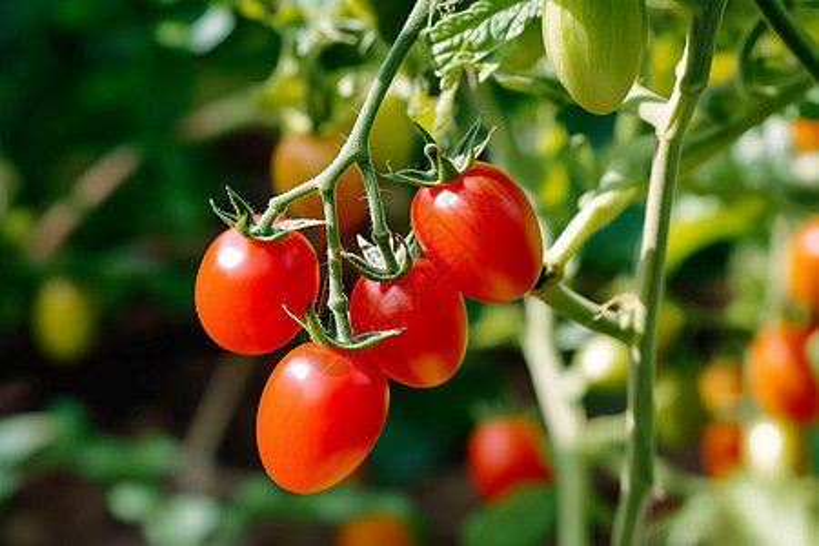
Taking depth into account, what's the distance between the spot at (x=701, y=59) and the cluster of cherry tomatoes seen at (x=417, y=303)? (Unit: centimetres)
8.5 cm
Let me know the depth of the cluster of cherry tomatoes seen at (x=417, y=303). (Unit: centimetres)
33.5 cm
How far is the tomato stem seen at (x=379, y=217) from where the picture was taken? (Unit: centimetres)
32.4 cm
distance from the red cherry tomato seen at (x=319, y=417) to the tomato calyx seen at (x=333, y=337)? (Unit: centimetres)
1.8 cm
